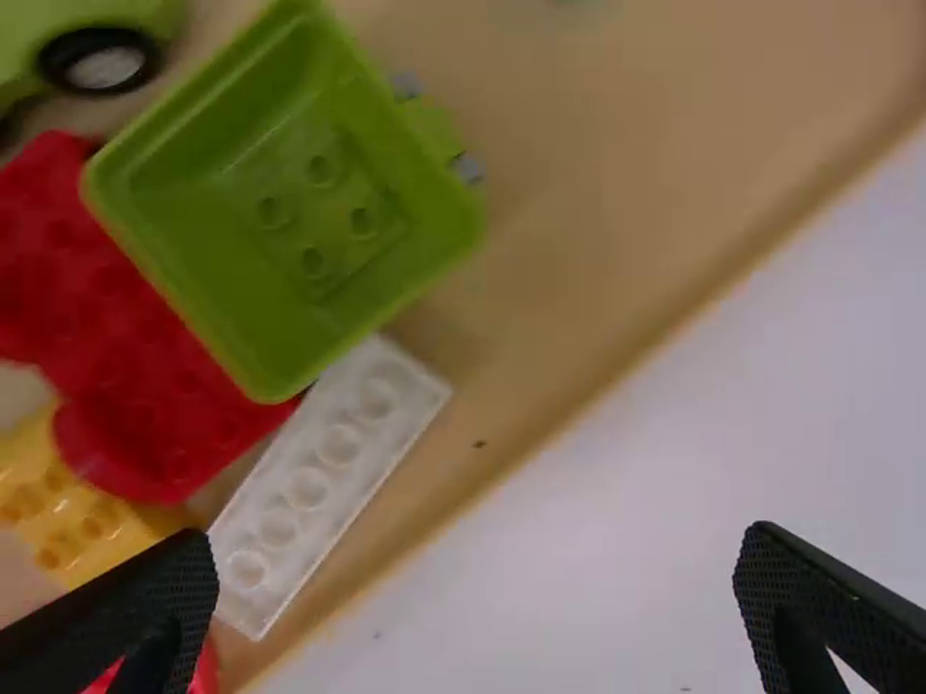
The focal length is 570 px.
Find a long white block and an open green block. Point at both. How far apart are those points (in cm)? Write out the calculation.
Long white block: pixel (326, 469), depth ~ 16.2 cm
Open green block: pixel (291, 217), depth ~ 14.2 cm
Gap in the image plane ~ 6.8 cm
Depth gap = 16.2 - 14.2 = 2.0 cm
Distance = sqrt(gap in the image plane**2 + depth gap**2) = sqrt(6.8**2 + 2.0**2) = 7.1 cm
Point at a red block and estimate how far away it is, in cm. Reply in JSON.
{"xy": [161, 376], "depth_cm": 14.6}
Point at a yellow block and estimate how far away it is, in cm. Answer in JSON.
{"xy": [58, 512], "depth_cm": 15.6}
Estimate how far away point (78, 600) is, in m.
0.067
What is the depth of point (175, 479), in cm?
15.1
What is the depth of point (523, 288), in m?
0.165
